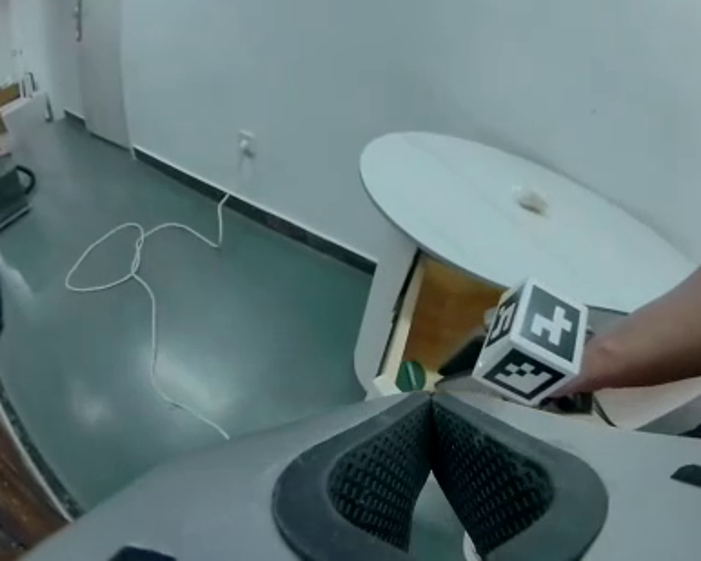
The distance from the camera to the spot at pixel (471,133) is 0.711 meters.
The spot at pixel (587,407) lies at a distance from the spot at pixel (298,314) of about 1.045 meters.
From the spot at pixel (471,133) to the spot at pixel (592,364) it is 0.767 meters.
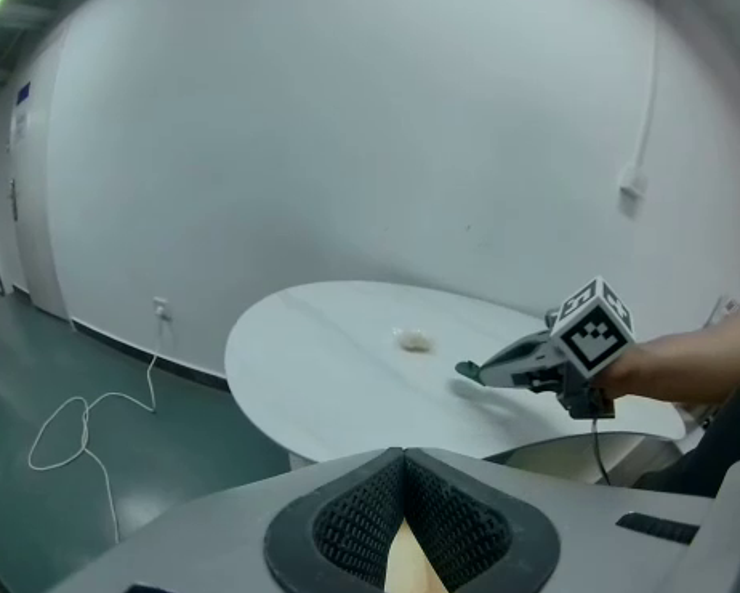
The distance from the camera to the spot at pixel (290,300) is 0.528 meters.
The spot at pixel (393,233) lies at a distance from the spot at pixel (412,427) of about 0.597 meters.
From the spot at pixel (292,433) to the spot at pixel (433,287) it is 0.654 meters.
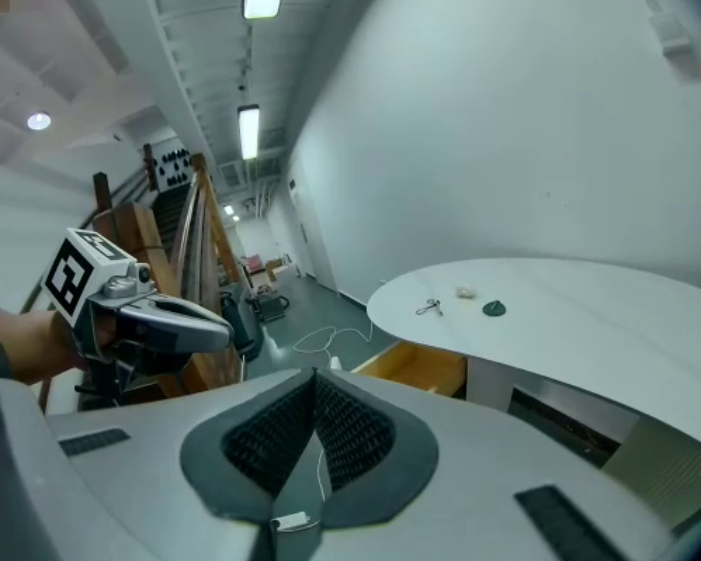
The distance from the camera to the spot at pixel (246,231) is 4.545 meters.
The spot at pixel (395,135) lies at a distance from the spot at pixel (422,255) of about 0.707 meters.
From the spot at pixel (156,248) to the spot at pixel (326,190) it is 1.873 meters.
